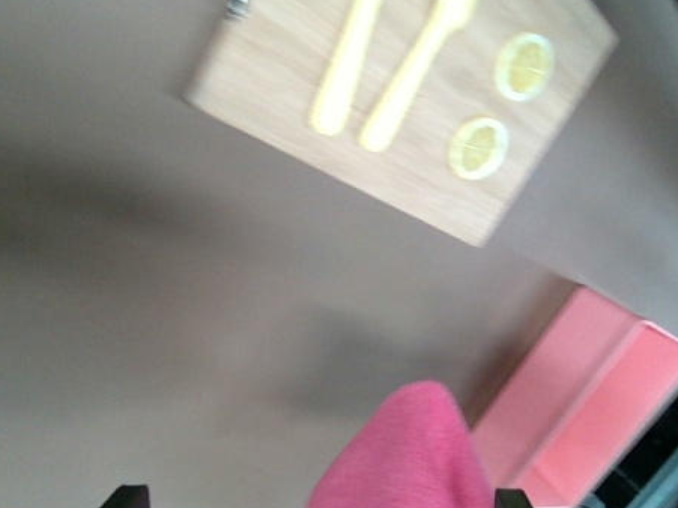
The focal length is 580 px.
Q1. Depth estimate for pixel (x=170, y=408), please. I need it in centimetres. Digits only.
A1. 52.1

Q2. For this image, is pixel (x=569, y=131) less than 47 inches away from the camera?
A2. Yes.

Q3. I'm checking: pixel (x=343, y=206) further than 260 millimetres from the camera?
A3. Yes.

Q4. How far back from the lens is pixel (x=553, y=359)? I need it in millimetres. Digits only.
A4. 762

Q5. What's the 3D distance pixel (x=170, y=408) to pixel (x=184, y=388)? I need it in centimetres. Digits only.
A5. 2.3

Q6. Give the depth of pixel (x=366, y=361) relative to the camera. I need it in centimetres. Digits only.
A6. 62.5

